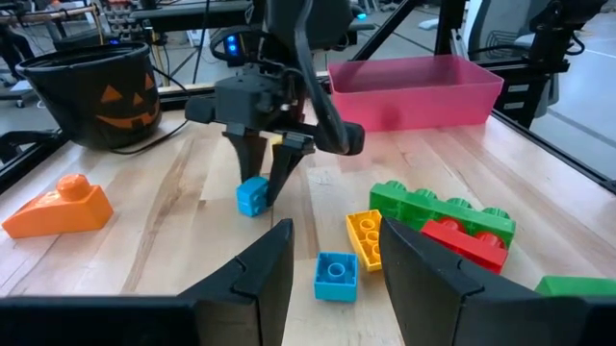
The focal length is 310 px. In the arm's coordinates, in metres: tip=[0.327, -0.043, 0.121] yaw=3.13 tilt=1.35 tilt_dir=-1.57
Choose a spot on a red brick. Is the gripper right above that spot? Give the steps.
Red brick: at (465, 243)
Spot straight below the gripper: below the image
Offset right in the image ≈ 0.103 m
Offset up in the image ≈ 0.093 m
Image right, in the arm's axes = (cos(yaw), sin(yaw)) = (cos(3.13), sin(3.13)) = (-1.000, 0.012)
Image up, in the arm's axes = (-sin(yaw), cos(yaw)) = (-0.012, -1.000)
Move = offset right × image right + offset up × image up = 0.103 × (-1.000, 0.012) + 0.093 × (-0.012, -1.000) = (-0.104, -0.092) m
Goal = tip + move = (0.327, -0.043) + (-0.104, -0.092) = (0.223, -0.135) m
Length of the move = √((-0.104)² + (-0.092)²) = 0.139 m
Lined up (within 0.02 m)? 0.139 ≥ 0.02, so no
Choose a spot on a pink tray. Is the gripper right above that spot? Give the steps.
Pink tray: at (415, 91)
Spot straight below the gripper: below the image
Offset right in the image ≈ 0.134 m
Offset up in the image ≈ 0.360 m
Image right, in the arm's axes = (cos(yaw), sin(yaw)) = (cos(3.13), sin(3.13)) = (-1.000, 0.012)
Image up, in the arm's axes = (-sin(yaw), cos(yaw)) = (-0.012, -1.000)
Move = offset right × image right + offset up × image up = 0.134 × (-1.000, 0.012) + 0.360 × (-0.012, -1.000) = (-0.138, -0.358) m
Goal = tip + move = (0.327, -0.043) + (-0.138, -0.358) = (0.189, -0.401) m
Length of the move = √((-0.138)² + (-0.358)²) = 0.384 m
Lined up (within 0.02 m)? 0.384 ≥ 0.02, so no
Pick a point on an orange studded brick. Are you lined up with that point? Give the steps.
Orange studded brick: at (366, 235)
Spot straight below the gripper: below the image
Offset right in the image ≈ 0.030 m
Offset up in the image ≈ 0.116 m
Image right, in the arm's axes = (cos(yaw), sin(yaw)) = (cos(3.13), sin(3.13)) = (-1.000, 0.012)
Image up, in the arm's axes = (-sin(yaw), cos(yaw)) = (-0.012, -1.000)
Move = offset right × image right + offset up × image up = 0.030 × (-1.000, 0.012) + 0.116 × (-0.012, -1.000) = (-0.031, -0.116) m
Goal = tip + move = (0.327, -0.043) + (-0.031, -0.116) = (0.296, -0.159) m
Length of the move = √((-0.031)² + (-0.116)²) = 0.120 m
Lined up (within 0.02 m)? 0.120 ≥ 0.02, so no
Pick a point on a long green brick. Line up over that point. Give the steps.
Long green brick: at (442, 208)
Spot straight below the gripper: below the image
Offset right in the image ≈ 0.100 m
Offset up in the image ≈ 0.137 m
Image right, in the arm's axes = (cos(yaw), sin(yaw)) = (cos(3.13), sin(3.13)) = (-1.000, 0.012)
Image up, in the arm's axes = (-sin(yaw), cos(yaw)) = (-0.012, -1.000)
Move = offset right × image right + offset up × image up = 0.100 × (-1.000, 0.012) + 0.137 × (-0.012, -1.000) = (-0.102, -0.136) m
Goal = tip + move = (0.327, -0.043) + (-0.102, -0.136) = (0.225, -0.179) m
Length of the move = √((-0.102)² + (-0.136)²) = 0.170 m
Lined up already (within 0.02 m)? 0.170 ≥ 0.02, so no
